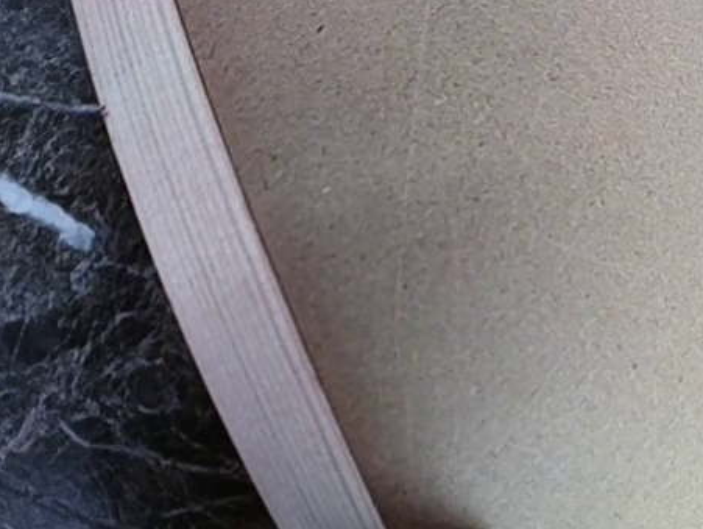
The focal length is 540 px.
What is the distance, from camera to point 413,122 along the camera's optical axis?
9.1 centimetres

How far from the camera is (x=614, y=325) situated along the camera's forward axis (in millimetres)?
96

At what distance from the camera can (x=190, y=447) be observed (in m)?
0.091

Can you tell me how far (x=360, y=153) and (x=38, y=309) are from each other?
2.53 inches

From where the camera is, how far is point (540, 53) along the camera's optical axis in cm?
9.3

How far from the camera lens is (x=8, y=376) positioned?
0.277ft

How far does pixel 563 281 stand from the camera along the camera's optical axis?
3.72 inches

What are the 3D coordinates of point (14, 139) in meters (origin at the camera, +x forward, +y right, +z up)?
(0.084, -0.062, 0.024)

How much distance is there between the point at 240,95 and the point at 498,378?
0.222ft

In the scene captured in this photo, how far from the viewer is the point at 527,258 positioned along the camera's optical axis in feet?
0.307

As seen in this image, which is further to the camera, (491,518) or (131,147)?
(491,518)

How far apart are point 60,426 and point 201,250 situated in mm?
48

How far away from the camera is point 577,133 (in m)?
0.094

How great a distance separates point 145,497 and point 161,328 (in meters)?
0.033

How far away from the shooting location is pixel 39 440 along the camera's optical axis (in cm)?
8.5

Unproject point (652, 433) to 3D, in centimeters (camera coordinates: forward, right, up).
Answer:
(9.8, 6.4, -3.5)

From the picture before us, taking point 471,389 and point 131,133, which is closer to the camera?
point 131,133

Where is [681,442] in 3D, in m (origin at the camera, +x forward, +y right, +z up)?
(0.099, 0.074, -0.039)

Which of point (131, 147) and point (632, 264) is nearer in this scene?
point (131, 147)

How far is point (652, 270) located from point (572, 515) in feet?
0.175
